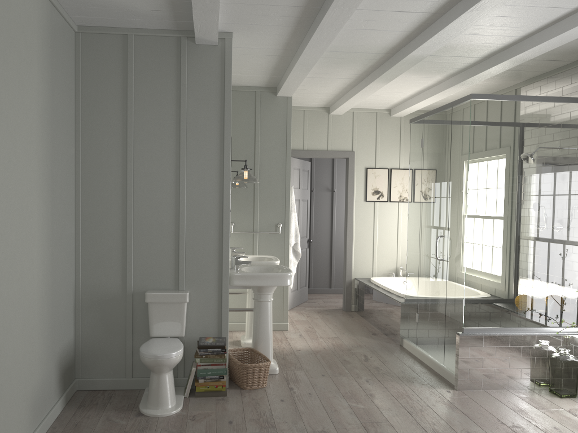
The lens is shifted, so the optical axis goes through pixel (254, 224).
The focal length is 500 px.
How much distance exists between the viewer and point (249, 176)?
3939mm

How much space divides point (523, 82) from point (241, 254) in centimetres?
343

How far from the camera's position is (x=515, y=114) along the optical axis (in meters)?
3.96

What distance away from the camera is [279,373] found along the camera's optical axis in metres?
4.32

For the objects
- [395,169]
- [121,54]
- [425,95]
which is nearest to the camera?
[121,54]

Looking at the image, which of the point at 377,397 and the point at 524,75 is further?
the point at 524,75

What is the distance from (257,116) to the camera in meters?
5.63

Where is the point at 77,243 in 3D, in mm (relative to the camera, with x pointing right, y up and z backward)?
(-1353, -149, -3811)

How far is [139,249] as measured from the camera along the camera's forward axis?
3.86 metres

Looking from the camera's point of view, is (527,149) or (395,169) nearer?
(527,149)

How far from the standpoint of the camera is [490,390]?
4.00 meters

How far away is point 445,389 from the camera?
3996 millimetres

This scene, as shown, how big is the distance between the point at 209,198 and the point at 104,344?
140cm

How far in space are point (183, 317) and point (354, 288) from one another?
3.63 meters

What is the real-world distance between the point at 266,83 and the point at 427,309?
114 inches

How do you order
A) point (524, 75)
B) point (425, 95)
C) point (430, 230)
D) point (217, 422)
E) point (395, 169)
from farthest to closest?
point (395, 169)
point (425, 95)
point (524, 75)
point (430, 230)
point (217, 422)

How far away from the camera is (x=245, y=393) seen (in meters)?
3.85

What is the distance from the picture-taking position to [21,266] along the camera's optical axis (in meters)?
2.75

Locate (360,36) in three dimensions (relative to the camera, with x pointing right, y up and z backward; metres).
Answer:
(0.83, 1.46, -3.87)

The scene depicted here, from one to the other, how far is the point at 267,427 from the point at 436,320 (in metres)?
2.02

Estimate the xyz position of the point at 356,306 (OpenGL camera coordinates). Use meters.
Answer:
(1.39, -1.12, -6.79)

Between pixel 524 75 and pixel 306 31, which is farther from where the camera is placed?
pixel 524 75

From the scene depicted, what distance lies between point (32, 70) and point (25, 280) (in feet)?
3.96
